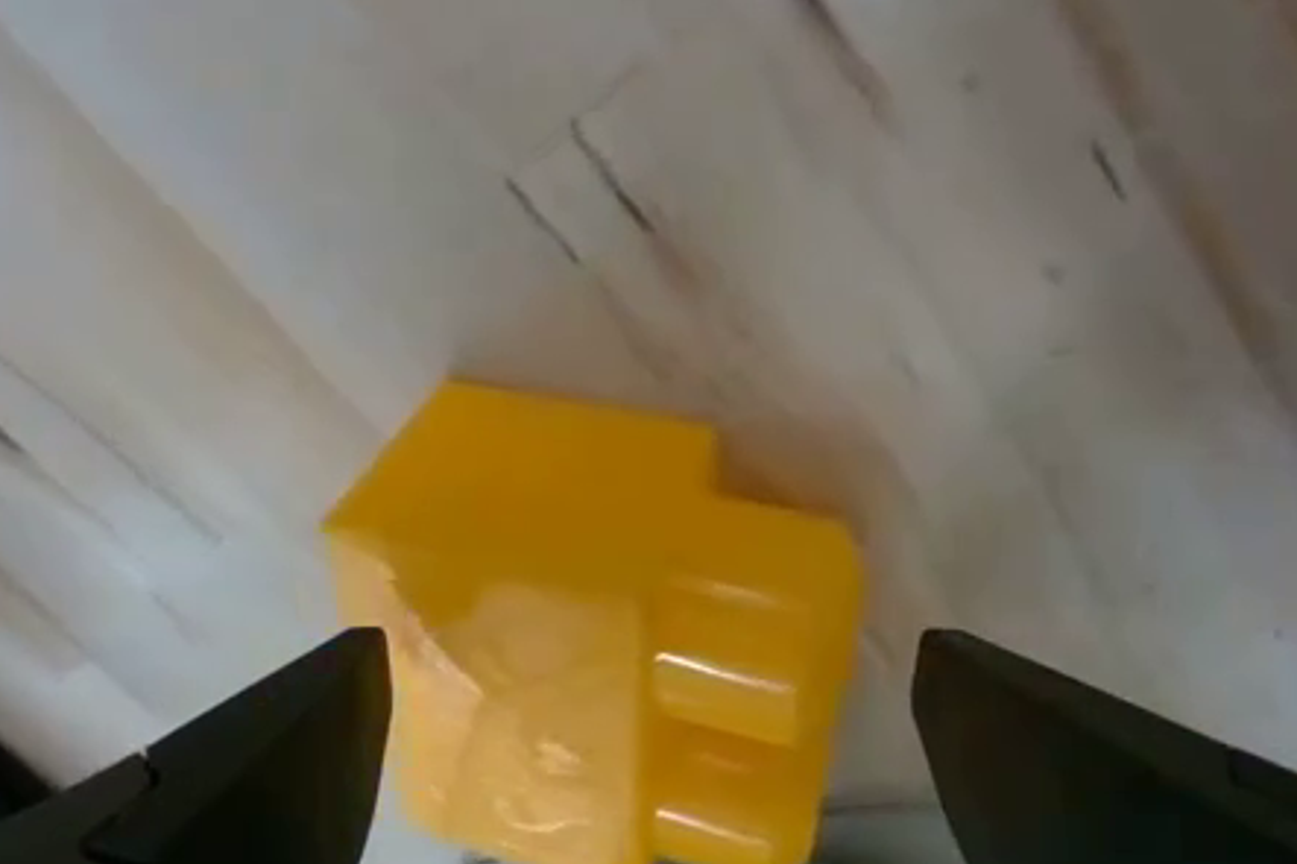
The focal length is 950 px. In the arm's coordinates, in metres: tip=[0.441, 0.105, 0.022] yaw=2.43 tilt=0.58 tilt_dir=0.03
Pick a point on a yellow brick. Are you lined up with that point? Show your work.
Yellow brick: at (598, 669)
Going straight down, the gripper lands at: (665, 672)
Offset right in the picture: about -0.005 m
Offset up in the picture: about 0.003 m
Picture right, in the arm's axes = (cos(yaw), sin(yaw)) = (cos(2.43), sin(2.43)) = (-0.757, 0.653)
Picture up, in the arm's axes = (-sin(yaw), cos(yaw)) = (-0.653, -0.757)
Move = offset right * picture right + offset up * picture up = -0.005 * (-0.757, 0.653) + 0.003 * (-0.653, -0.757) = (0.002, -0.006) m
Goal = tip + move = (0.441, 0.105) + (0.002, -0.006) = (0.443, 0.099) m
Length of the move = sqrt(0.002^2 + (-0.006)^2) = 0.006 m
Lined up (within 0.02 m)? 0.006 < 0.02, so yes
